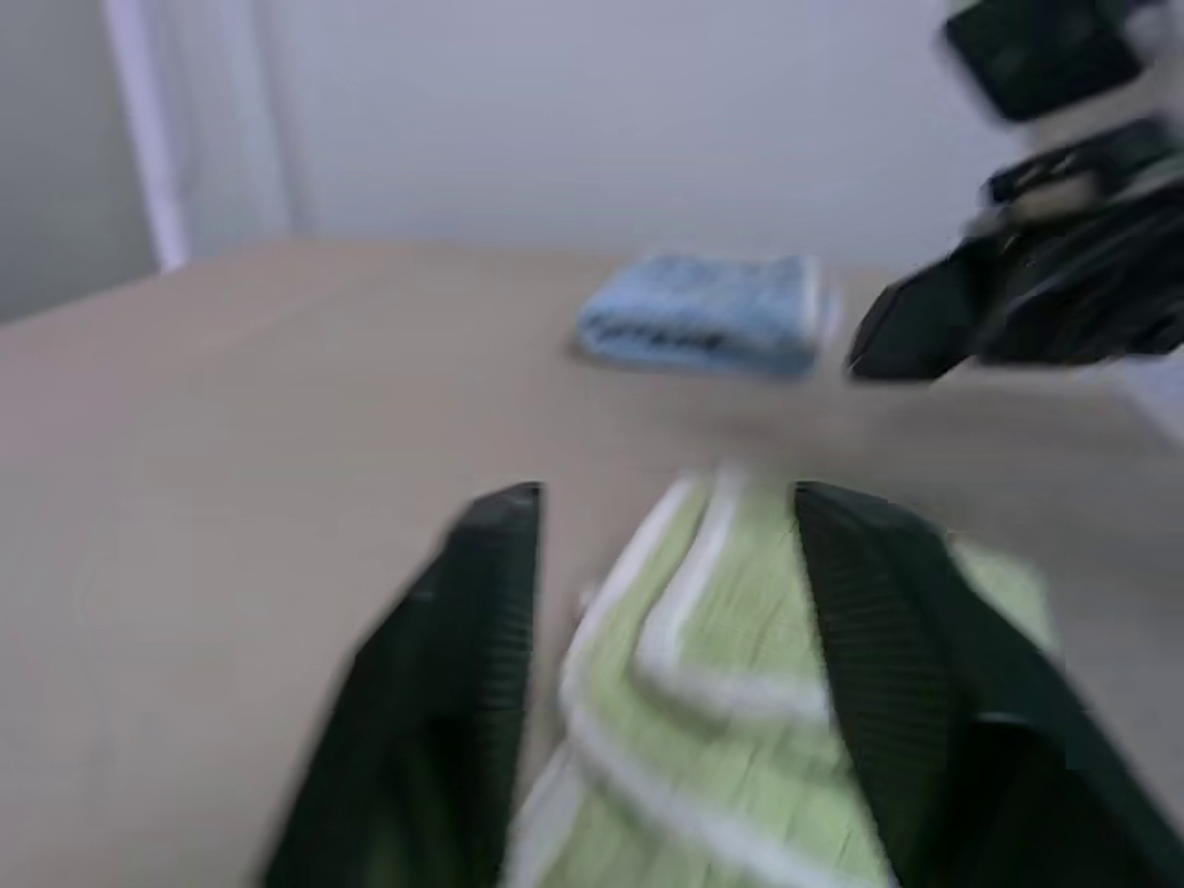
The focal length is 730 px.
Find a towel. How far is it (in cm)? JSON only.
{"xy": [679, 313], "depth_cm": 43.3}
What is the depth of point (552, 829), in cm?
17.7
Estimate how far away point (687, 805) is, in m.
0.179
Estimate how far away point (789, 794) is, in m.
0.180
